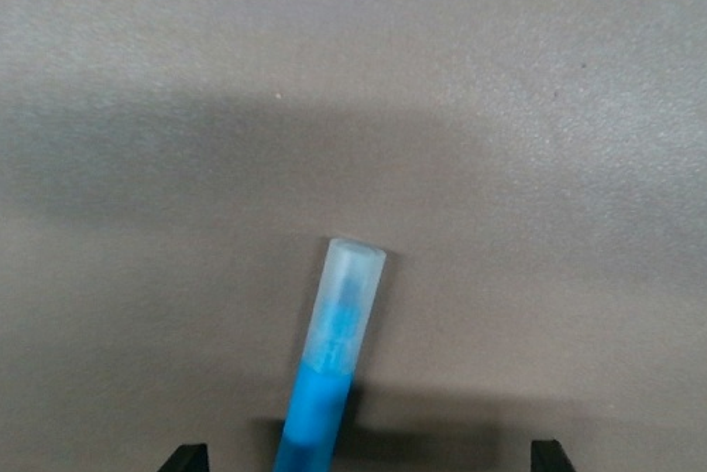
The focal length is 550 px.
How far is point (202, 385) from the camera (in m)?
0.159
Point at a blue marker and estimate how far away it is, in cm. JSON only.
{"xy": [352, 270], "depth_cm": 14.6}
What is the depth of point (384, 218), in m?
0.148
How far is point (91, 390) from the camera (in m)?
0.159
